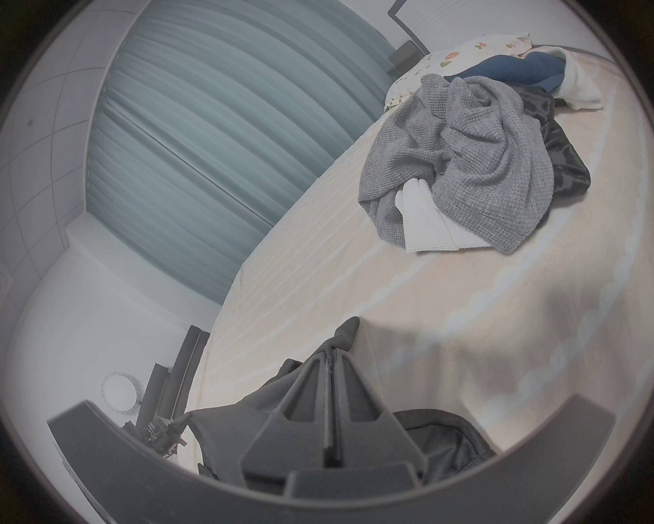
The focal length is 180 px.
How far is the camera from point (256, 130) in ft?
3.454

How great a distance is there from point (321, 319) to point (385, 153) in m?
0.249

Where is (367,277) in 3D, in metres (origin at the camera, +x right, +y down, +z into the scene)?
(0.056, 0.022, 0.240)

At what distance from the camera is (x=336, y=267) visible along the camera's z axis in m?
0.313

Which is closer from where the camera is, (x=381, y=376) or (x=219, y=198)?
(x=381, y=376)

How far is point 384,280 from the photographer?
0.705 feet

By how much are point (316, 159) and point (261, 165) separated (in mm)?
433

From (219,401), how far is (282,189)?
1.388m

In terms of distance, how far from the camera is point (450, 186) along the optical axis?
0.119 m

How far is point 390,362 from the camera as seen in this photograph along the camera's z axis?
0.150 m

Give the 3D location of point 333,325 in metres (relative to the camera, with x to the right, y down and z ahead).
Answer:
(0.009, 0.088, 0.236)

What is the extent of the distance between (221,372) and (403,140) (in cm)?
74.6

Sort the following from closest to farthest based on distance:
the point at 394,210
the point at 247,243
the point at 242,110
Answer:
the point at 394,210 → the point at 242,110 → the point at 247,243

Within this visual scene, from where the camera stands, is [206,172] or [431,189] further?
[206,172]

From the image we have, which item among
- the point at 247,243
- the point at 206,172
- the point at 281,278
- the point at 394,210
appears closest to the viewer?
the point at 394,210

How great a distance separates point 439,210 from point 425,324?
107 mm

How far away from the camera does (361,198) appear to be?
0.266 m

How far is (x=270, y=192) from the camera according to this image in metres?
1.361

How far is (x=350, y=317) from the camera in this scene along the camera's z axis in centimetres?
22.1

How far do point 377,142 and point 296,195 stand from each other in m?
1.277

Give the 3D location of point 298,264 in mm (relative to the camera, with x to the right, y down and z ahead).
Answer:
(-75, 5, 466)

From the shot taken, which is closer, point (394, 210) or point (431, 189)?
point (431, 189)

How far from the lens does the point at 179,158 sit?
1.092 meters
